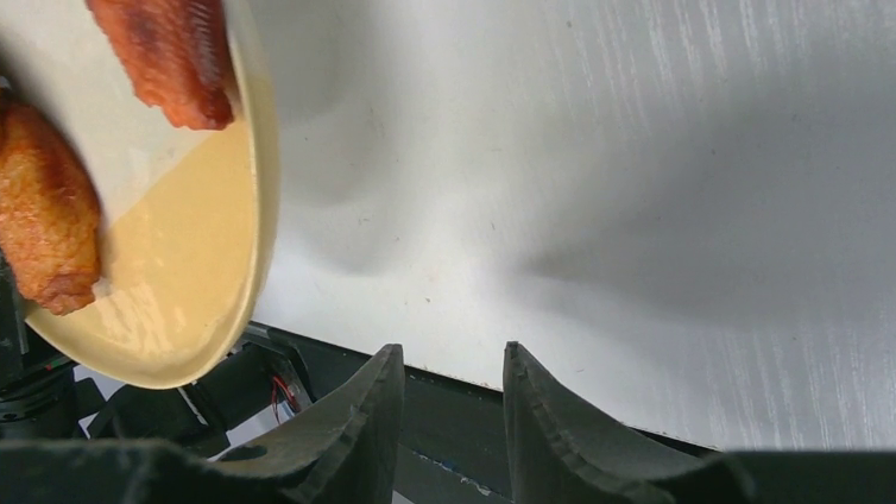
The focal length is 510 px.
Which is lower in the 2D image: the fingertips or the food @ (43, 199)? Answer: the fingertips
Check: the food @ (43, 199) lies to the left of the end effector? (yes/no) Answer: yes
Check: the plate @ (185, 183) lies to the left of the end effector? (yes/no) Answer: yes
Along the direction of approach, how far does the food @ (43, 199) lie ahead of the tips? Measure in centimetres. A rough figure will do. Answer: approximately 7 cm
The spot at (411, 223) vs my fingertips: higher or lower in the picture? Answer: higher
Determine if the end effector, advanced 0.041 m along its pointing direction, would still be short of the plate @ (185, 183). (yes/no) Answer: yes
